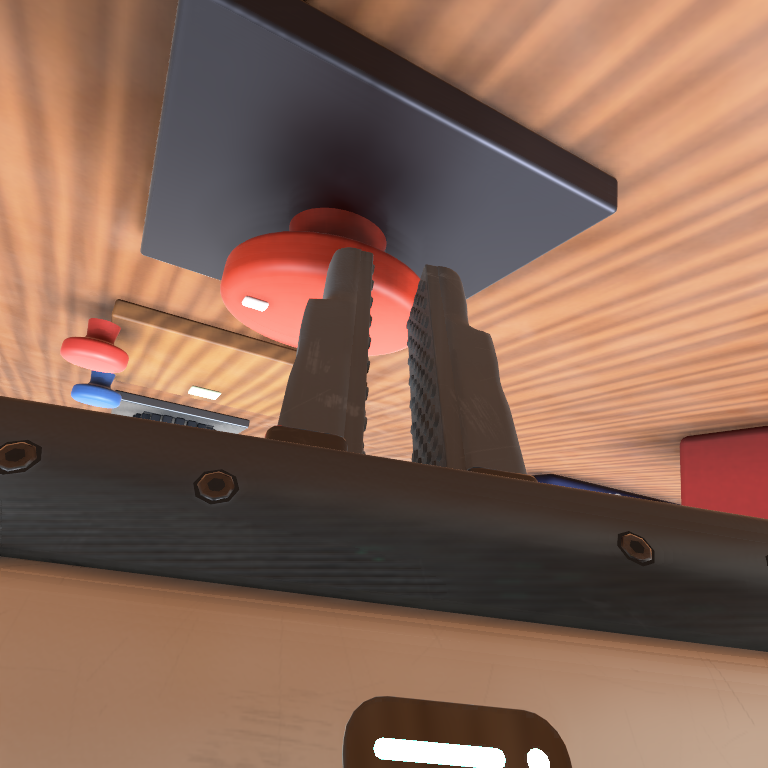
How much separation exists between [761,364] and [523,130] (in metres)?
0.22

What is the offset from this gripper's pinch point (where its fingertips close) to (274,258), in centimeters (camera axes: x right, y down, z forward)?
(-3.4, -1.0, 0.8)

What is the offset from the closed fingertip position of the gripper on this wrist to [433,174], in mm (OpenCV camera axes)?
(13, -35, 9)

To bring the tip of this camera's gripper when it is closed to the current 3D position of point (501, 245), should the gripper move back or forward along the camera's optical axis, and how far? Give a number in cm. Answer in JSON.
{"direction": "forward", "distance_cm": 3.9}

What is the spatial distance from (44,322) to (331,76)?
0.34m

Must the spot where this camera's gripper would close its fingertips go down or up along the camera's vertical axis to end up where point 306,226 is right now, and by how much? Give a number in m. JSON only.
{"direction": "up", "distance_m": 0.027}

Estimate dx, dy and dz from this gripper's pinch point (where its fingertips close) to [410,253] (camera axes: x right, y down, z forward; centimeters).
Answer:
(0.8, -2.3, 5.2)

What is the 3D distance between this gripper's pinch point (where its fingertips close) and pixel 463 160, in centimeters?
4.2

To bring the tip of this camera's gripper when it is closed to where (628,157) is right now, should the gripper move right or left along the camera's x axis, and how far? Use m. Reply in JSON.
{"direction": "right", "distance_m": 0.071}

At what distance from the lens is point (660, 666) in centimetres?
5.4

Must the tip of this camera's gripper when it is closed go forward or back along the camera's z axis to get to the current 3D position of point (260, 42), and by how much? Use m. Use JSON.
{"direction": "back", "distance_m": 0.026}

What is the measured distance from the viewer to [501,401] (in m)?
0.10

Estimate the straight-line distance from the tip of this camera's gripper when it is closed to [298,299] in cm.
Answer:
3.8

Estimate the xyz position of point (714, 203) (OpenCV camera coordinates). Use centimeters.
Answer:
(10.6, -5.8, 17.4)

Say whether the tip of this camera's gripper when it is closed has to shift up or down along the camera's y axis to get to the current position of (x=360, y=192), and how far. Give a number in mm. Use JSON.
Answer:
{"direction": "up", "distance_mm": 35}

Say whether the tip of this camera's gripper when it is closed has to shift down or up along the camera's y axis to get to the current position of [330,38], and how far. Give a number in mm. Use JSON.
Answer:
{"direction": "up", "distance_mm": 55}

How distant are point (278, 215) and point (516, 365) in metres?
0.19

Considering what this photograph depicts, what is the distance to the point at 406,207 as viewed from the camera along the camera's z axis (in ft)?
0.58

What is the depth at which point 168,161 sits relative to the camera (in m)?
0.17

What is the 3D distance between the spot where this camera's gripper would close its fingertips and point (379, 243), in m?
0.05
